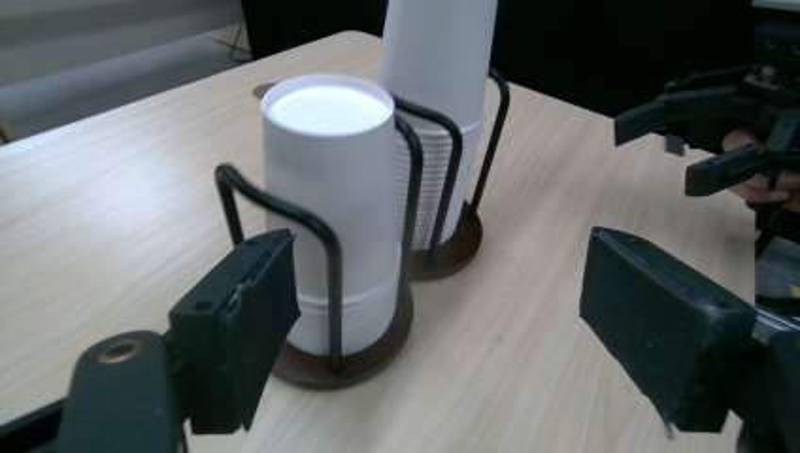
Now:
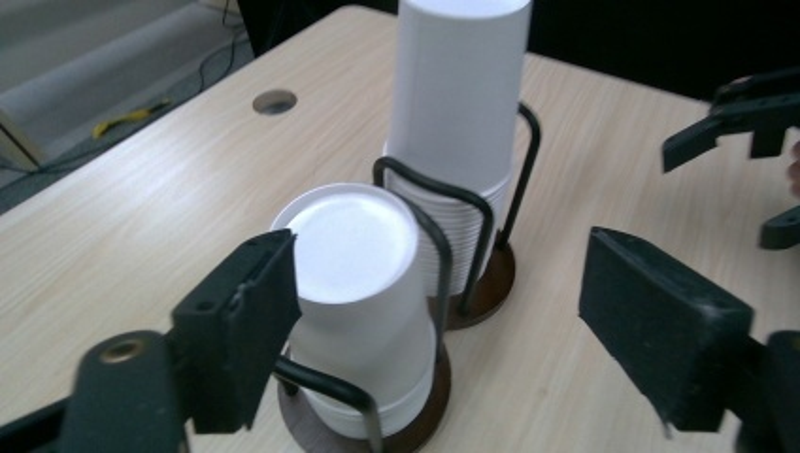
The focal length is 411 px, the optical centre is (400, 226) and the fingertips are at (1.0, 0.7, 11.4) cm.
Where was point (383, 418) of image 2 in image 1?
[347, 315]
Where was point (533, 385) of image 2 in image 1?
[489, 333]
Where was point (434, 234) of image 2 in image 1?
[410, 140]
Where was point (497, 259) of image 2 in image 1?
[466, 227]
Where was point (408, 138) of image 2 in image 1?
[394, 69]
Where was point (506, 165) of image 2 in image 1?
[478, 112]
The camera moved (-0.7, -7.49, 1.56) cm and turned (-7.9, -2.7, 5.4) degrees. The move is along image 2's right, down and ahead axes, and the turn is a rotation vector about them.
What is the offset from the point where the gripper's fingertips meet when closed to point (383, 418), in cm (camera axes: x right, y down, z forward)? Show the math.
Match in image 1: (347, 315)
Lens distortion: small
With the camera's turn undone = (347, 315) rotated by (7.9, 2.7, -5.4) degrees = (373, 260)
Shift in y = 260 - 418 = -158 px
Pixels from centre = 260 - 226 = 34 px
Depth = (focal length · move down - pixels from centre · move ahead) / shift = (411 · (-7.49) - 34 · 1.56) / (-158) = (-3078.39 - 53.04) / (-158) = -3131.43 / (-158) = 19.8 cm
Right of the camera = (x - centre x) · depth / focal length = (383 - 400) · 19.8 / 411 = -0.8 cm
Down from the camera = (y - centre y) · depth / focal length = (418 - 226) · 19.8 / 411 = 9.2 cm
From the fingertips = (right, down, depth) - fingertips = (-0.8, 9.2, 19.8) - (1.0, 0.7, 11.4) = (-1.8, 8.5, 8.4) cm
Would the fingertips close on that exact spot? no
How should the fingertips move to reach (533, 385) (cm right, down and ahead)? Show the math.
Match in image 1: (489, 333)
Lens distortion: small
With the camera's turn undone = (489, 333) rotated by (7.9, 2.7, -5.4) degrees = (514, 266)
Shift in y = 266 - 385 = -119 px
Pixels from centre = 266 - 226 = 40 px
Depth = (focal length · move down - pixels from centre · move ahead) / shift = (411 · (-7.49) - 40 · 1.56) / (-119) = (-3078.39 - 62.4) / (-119) = -3140.79 / (-119) = 26.4 cm
Right of the camera = (x - centre x) · depth / focal length = (533 - 400) · 26.4 / 411 = 8.5 cm
Down from the camera = (y - centre y) · depth / focal length = (385 - 226) · 26.4 / 411 = 10.2 cm
From the fingertips = (right, down, depth) - fingertips = (8.5, 10.2, 26.4) - (1.0, 0.7, 11.4) = (7.5, 9.5, 15.0) cm
Would the fingertips close on that exact spot? no
